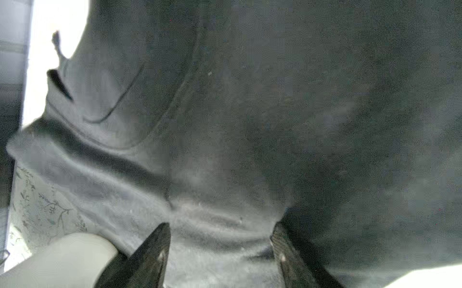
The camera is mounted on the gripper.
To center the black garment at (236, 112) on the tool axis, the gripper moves 0.008 meters right and 0.062 meters up.
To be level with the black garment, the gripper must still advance 0.020 meters.
